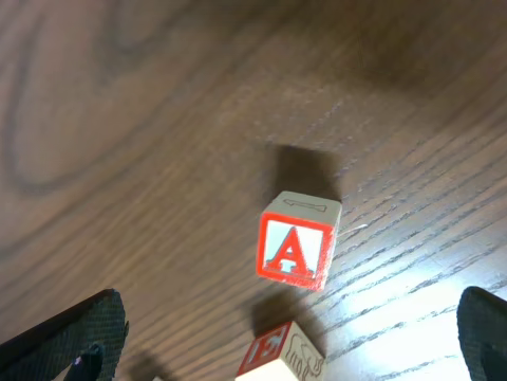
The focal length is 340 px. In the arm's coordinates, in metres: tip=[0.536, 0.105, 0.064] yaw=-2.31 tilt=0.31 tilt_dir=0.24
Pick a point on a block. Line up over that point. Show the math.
Block: pixel (300, 217)
Where the gripper would land: (314, 251)
Gap right in the picture ≈ -0.006 m
Gap up in the picture ≈ 0.013 m
Picture right, in the arm's axes = (cos(yaw), sin(yaw)) = (cos(-2.31), sin(-2.31)) = (-0.674, -0.739)
Picture up, in the arm's axes = (-sin(yaw), cos(yaw)) = (0.739, -0.674)
Move = gap right × picture right + gap up × picture up = -0.006 × (-0.674, -0.739) + 0.013 × (0.739, -0.674) = (0.014, -0.004) m
New position = tip + move = (0.536, 0.105) + (0.014, -0.004) = (0.550, 0.101) m
Length of the move = √(0.014² + (-0.004)²) = 0.015 m
Lined up before the move (within 0.02 m)? 0.015 < 0.02, so yes
